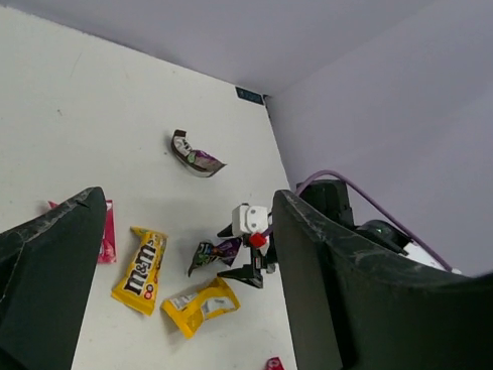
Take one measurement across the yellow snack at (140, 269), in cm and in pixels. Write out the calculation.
Physical span: about 11.0 cm
Edges: (131, 306), (151, 230)
Span in the image = sqrt((151 - 131)^2 + (306 - 230)^2) = 79 px
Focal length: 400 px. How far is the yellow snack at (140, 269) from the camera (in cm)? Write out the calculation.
Distance = focal length * physical span / span in the image = 400 * 11.0 / 79 = 55.7 cm
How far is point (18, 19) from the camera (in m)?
0.619
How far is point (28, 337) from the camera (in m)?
0.087
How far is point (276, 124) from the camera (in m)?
1.103
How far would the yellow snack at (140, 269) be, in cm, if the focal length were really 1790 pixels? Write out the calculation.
Distance = focal length * physical span / span in the image = 1790 * 11.0 / 79 = 249.2 cm
